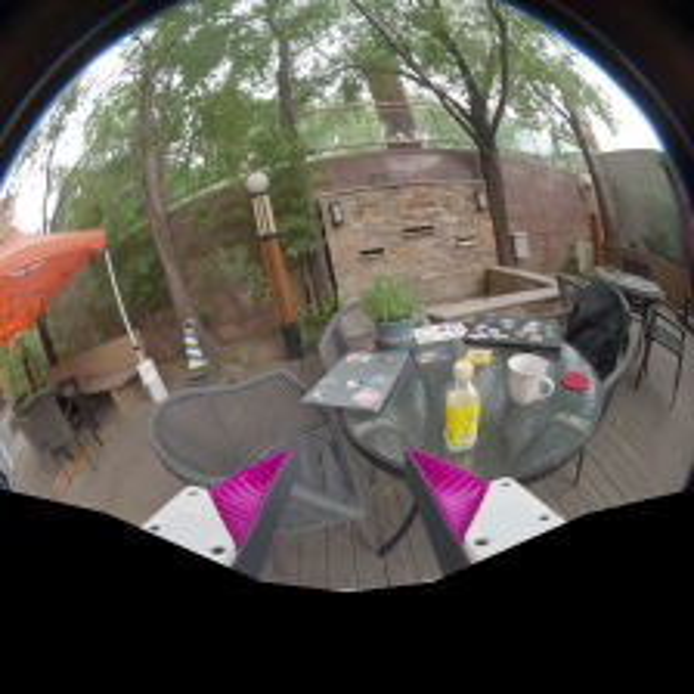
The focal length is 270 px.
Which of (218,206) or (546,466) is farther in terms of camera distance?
(218,206)

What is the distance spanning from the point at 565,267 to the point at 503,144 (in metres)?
2.14

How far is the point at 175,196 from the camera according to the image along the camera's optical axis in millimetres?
2576

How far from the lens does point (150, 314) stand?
9.656 feet

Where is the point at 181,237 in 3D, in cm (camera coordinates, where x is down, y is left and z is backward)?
(-140.2, 216.4, -279.4)

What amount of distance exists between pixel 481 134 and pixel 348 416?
166.61 inches

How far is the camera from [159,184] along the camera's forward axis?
231.1 centimetres

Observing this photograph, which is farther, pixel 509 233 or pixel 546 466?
pixel 509 233

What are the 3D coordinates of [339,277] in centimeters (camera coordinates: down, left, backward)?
(-90.6, 12.6, -352.1)

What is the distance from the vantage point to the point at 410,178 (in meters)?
3.03

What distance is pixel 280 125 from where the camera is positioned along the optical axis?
2.45 metres

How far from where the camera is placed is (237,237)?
2.88m

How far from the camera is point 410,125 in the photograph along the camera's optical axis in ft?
8.87

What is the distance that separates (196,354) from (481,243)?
4.05 m

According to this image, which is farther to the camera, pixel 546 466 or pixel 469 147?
pixel 469 147

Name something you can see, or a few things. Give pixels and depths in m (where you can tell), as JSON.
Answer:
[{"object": "round glass table", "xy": [373, 419]}, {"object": "slim yellow bottle", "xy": [463, 410], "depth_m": 0.429}]

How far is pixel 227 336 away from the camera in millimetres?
3356

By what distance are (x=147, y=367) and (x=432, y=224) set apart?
3937 mm
